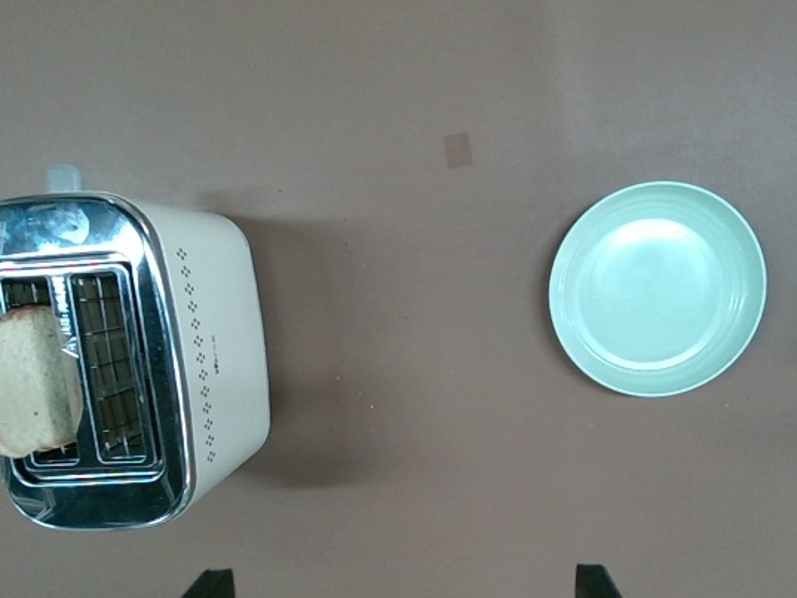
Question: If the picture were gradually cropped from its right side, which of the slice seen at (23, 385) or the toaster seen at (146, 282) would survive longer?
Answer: the slice

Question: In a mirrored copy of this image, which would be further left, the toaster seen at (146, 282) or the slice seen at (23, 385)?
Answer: the toaster

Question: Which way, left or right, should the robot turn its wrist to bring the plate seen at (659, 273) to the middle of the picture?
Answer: right

